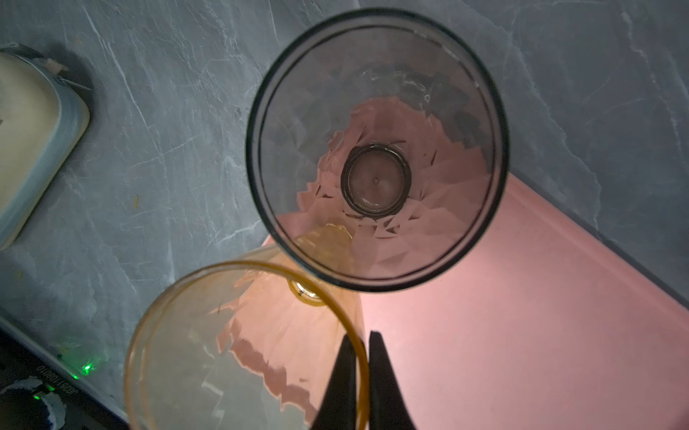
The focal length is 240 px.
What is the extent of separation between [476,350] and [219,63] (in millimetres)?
336

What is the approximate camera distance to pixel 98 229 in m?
0.235

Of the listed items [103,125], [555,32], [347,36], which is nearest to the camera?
[347,36]

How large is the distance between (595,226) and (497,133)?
21.3 centimetres

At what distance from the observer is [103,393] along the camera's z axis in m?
0.244

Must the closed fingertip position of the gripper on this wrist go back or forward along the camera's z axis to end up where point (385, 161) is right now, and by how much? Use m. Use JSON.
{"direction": "forward", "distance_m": 0.117}

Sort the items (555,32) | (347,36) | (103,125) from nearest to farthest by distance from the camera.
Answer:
1. (347,36)
2. (555,32)
3. (103,125)

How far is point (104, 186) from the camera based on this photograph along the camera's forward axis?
23.3 centimetres

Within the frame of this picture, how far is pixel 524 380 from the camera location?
214 mm

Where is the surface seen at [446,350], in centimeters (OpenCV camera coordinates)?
(8.2, 11.8, 21.7)

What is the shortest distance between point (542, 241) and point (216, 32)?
1.108 ft

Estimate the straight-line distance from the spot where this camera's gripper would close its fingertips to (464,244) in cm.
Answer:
5.6

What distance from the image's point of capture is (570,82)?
203 mm

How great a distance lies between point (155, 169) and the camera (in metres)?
0.229

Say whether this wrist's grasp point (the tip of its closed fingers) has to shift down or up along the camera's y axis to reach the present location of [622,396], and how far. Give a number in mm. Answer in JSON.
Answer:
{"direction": "down", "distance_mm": 102}

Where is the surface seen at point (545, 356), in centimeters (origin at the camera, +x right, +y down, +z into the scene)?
(16.7, 12.0, 21.2)

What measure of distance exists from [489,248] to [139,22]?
37.1 cm

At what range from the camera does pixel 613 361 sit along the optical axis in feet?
0.684

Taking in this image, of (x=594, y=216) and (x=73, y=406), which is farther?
(x=73, y=406)

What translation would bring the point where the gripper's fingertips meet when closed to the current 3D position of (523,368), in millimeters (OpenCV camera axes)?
(148, 81, 118)

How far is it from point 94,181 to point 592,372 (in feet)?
1.596

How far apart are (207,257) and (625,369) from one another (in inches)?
15.15

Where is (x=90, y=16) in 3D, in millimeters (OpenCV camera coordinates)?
(-249, -169, 226)

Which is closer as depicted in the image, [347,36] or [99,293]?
[347,36]

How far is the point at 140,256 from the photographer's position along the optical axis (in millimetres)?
234

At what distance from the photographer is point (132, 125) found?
22.8cm
